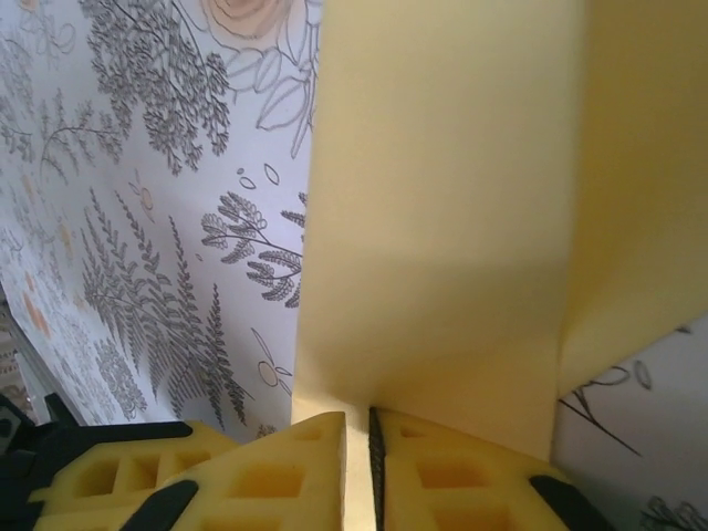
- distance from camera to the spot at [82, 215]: 20.1cm.
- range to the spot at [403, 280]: 7.6cm.
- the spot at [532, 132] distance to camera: 5.5cm.
